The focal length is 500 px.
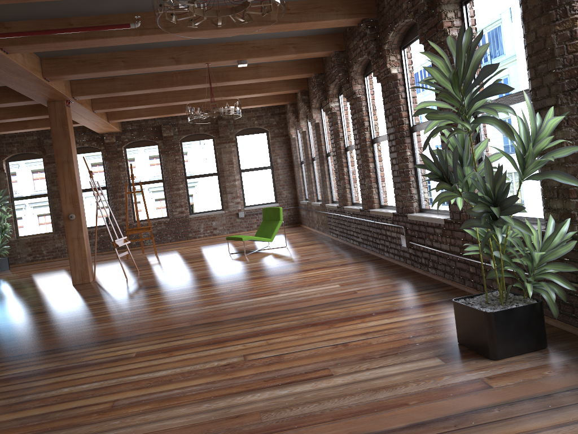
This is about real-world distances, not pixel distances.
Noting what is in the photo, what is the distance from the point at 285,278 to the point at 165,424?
3816 millimetres

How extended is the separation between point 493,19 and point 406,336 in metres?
2.71

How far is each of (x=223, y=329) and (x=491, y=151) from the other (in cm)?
290

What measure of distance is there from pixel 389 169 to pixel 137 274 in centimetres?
467

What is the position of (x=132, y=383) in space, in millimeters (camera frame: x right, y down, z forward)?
(-1104, 1339, 3526)

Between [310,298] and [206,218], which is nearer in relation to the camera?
[310,298]

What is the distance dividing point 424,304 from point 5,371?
3653 mm

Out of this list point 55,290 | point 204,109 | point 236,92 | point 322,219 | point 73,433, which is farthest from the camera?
point 322,219

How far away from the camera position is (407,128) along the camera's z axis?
6.06m

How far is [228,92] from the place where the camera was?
33.5ft

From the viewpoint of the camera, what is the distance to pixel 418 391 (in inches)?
112

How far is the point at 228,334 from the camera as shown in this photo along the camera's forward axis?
14.5 ft

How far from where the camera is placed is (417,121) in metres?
5.91

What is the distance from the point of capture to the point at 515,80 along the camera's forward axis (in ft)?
13.2

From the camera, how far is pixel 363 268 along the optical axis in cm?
664

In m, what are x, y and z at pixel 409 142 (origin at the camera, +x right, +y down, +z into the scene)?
(1.46, -0.62, 6.07)

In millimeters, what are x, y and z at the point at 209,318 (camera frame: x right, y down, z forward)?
(-808, 1259, 5060)

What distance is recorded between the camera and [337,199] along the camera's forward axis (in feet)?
33.1

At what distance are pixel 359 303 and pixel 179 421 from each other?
2429 mm

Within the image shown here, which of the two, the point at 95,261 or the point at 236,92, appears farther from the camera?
the point at 236,92

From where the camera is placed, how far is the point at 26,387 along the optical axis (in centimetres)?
372

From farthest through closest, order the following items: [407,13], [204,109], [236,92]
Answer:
[236,92], [204,109], [407,13]

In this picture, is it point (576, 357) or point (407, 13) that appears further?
point (407, 13)
